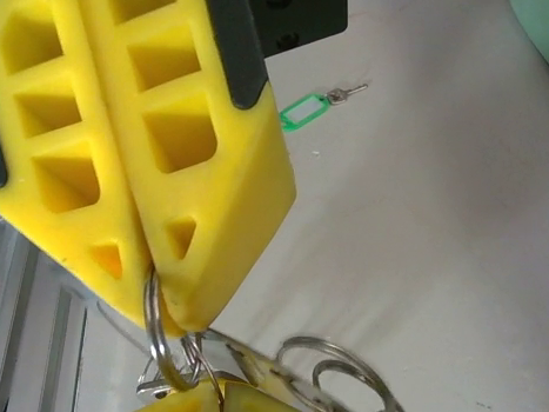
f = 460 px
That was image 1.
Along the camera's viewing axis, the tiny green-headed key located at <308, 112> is 37.1 centimetres out.
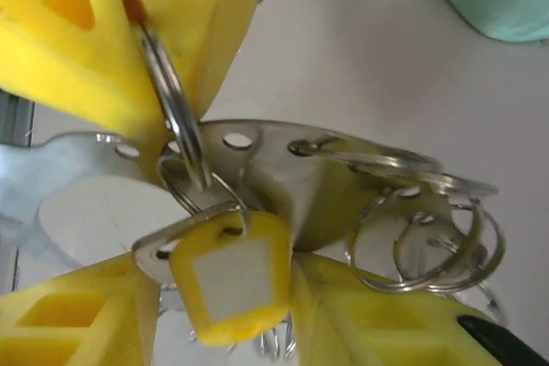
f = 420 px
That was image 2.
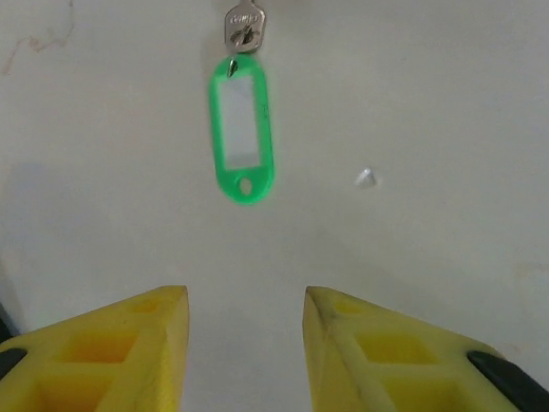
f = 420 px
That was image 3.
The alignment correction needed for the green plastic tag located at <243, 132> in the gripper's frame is 0.1 centimetres left and 1.8 centimetres up.
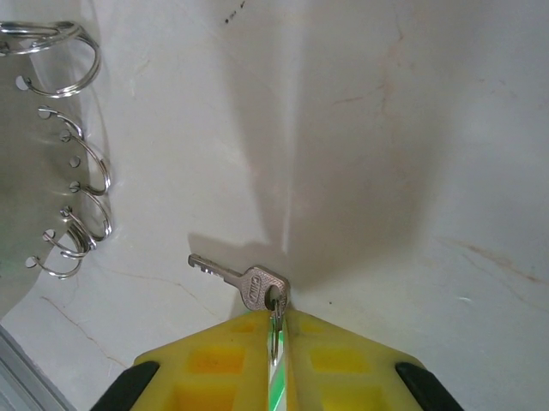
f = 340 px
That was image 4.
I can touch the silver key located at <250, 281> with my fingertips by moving 0.8 centimetres left, 0.7 centimetres up and 1.1 centimetres forward.
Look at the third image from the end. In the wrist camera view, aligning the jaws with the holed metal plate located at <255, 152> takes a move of 0.5 centimetres right and 3.5 centimetres up.
